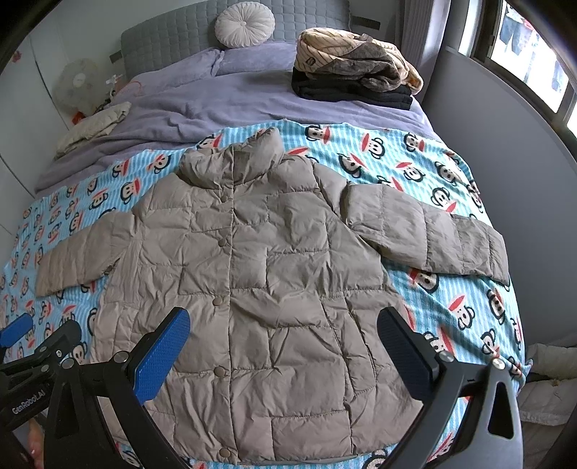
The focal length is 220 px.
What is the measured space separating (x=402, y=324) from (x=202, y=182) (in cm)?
44.5

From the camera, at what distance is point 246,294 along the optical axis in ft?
1.078

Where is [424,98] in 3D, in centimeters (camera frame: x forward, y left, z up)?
(100.8, -95.1, 98.6)

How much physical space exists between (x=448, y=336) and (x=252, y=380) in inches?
13.83

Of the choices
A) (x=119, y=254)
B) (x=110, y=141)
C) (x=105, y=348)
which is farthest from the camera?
(x=110, y=141)

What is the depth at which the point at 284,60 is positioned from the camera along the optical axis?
93.9 cm

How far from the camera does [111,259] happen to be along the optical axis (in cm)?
36.8

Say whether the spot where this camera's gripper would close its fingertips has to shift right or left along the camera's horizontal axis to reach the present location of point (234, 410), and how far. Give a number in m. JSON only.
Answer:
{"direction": "left", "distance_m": 0.065}

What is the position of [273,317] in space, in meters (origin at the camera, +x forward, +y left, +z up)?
(0.299, 0.013, -0.100)

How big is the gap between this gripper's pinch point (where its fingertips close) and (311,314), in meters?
0.194

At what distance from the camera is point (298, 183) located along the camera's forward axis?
0.422 m

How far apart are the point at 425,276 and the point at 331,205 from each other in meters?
0.230

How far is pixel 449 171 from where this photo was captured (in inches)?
18.16

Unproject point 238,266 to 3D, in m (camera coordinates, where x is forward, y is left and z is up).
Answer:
(0.352, 0.072, -0.033)

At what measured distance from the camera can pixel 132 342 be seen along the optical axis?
29.2 centimetres

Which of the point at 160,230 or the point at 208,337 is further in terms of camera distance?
the point at 160,230

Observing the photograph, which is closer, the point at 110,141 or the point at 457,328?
the point at 457,328

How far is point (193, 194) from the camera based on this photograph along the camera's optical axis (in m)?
0.434

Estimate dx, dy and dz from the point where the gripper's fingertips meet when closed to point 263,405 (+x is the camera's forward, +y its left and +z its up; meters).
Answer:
(0.105, 0.026, -0.172)

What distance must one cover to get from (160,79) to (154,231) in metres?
1.232

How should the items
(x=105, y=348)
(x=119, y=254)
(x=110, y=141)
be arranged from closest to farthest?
1. (x=105, y=348)
2. (x=119, y=254)
3. (x=110, y=141)

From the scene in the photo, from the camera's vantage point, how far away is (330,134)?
0.530m

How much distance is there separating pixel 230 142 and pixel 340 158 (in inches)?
11.61

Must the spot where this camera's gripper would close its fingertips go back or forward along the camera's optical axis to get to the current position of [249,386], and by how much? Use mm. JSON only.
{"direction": "forward", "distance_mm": 123}

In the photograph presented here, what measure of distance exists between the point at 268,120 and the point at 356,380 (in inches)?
26.17

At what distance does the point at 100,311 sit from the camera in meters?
0.316

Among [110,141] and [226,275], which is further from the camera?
[110,141]
